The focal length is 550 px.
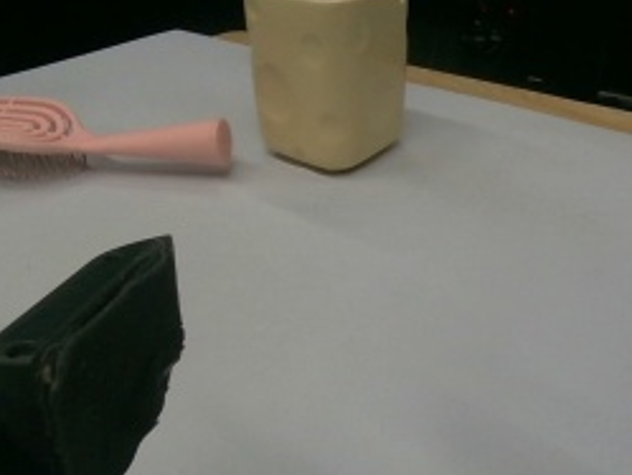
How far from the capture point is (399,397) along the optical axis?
215 mm

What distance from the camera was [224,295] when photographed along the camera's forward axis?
273 millimetres

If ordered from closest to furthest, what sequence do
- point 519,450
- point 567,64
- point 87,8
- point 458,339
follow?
point 519,450
point 458,339
point 87,8
point 567,64

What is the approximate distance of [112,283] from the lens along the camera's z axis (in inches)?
3.01

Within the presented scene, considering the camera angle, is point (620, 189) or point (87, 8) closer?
point (620, 189)

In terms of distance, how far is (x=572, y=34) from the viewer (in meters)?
1.665

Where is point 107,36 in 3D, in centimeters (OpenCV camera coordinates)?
(-42.1, -40.9, 115.3)

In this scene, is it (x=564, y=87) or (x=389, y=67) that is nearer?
(x=389, y=67)

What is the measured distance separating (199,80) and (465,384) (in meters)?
0.425

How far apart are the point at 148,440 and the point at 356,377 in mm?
82

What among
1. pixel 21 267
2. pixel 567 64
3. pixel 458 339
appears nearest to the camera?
pixel 458 339

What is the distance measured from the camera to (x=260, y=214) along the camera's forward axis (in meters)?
0.332

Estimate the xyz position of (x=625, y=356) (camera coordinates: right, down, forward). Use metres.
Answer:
(0.130, 0.050, 0.221)

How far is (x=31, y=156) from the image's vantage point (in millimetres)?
404

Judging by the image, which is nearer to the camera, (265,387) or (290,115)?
(265,387)

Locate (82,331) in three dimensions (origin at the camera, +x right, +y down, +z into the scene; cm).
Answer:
(-2.7, 1.1, 6.7)

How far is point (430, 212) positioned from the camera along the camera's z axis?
0.324m

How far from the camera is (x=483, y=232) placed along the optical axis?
0.303m

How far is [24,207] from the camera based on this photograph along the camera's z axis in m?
0.356

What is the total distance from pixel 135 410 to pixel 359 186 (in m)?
0.286

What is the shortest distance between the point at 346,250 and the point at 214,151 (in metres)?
0.120

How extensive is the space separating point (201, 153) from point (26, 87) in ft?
0.959

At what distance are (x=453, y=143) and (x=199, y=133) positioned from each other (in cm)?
17.9
